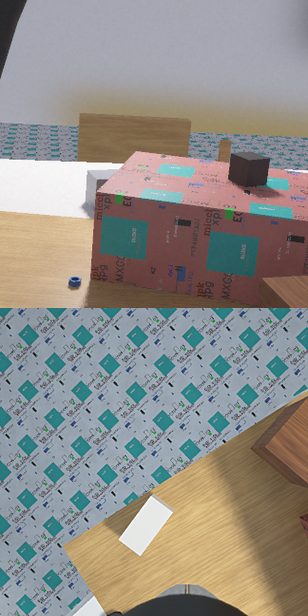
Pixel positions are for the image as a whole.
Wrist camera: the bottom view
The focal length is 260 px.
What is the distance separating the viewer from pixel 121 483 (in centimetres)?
109.3

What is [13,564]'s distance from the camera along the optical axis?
3.863 ft

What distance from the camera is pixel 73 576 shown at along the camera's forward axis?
44.78 inches

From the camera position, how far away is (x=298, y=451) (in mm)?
183

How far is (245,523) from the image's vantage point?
24.0 centimetres

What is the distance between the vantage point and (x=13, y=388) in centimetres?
115.5

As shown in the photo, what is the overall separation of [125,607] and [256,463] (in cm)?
19.3

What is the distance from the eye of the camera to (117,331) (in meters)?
1.078

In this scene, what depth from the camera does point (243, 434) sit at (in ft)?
0.781

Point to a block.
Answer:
(146,524)

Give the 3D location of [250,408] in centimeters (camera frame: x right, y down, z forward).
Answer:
(39.3, -21.8, 100.1)

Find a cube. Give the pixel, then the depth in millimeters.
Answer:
[305,443], 182 millimeters

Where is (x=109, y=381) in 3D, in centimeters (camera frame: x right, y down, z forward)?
(-18.0, -33.1, 109.0)

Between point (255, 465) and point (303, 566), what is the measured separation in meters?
0.109
